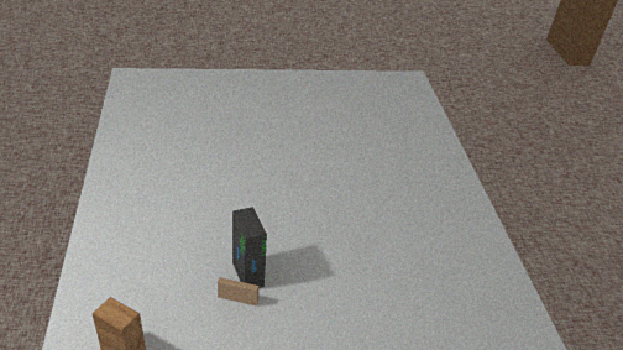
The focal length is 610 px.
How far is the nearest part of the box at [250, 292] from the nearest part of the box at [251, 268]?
1.1 cm.
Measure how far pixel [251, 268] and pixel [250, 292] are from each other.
3.0 cm.
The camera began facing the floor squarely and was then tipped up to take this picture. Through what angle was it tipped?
53°.
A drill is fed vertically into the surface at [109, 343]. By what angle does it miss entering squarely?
90°.
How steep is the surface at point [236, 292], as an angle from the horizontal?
89°.
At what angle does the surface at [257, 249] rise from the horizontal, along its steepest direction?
90°.
